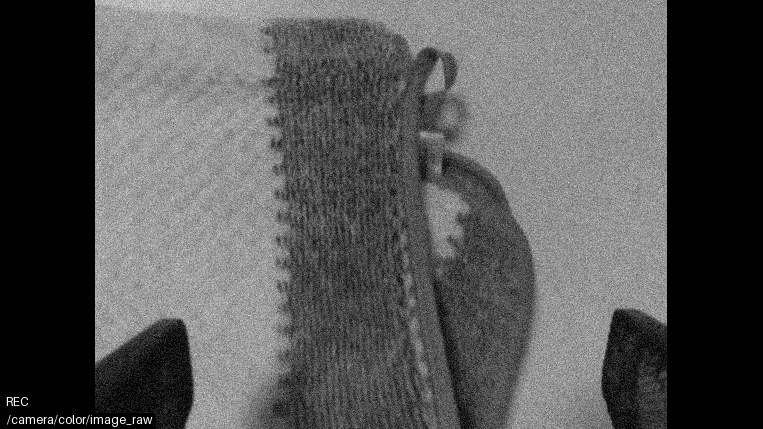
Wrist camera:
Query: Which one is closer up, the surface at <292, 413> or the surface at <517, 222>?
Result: the surface at <292, 413>
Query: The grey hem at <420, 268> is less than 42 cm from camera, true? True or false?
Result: true
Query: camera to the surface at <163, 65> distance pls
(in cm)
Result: about 17.8 cm
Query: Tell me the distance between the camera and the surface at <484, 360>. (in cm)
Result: about 19.3 cm
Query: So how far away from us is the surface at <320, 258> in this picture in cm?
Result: about 18.2 cm
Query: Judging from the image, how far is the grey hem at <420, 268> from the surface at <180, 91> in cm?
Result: about 9.8 cm
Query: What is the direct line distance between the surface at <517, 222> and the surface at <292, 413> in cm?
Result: about 10.2 cm
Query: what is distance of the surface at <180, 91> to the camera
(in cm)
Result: about 18.0 cm
